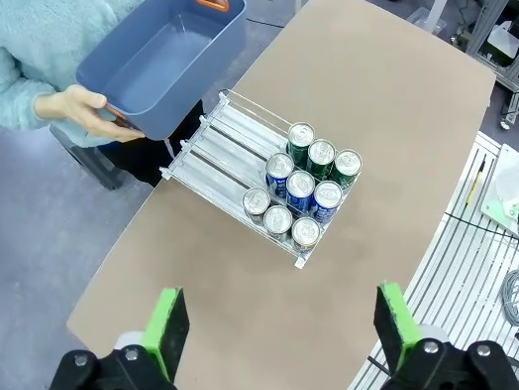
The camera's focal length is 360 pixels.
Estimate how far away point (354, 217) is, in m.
0.76
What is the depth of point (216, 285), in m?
0.72
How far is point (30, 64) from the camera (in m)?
0.51
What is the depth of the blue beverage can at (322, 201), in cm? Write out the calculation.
Physical span ≈ 4.8 cm
Endpoints: (313, 198), (338, 206)
Span in pixels = √((338 − 313)² + (206 − 198)²) = 26 px
Distance = focal length × physical span ÷ span in pixels = 360 × 4.8 ÷ 26 = 66.5 cm
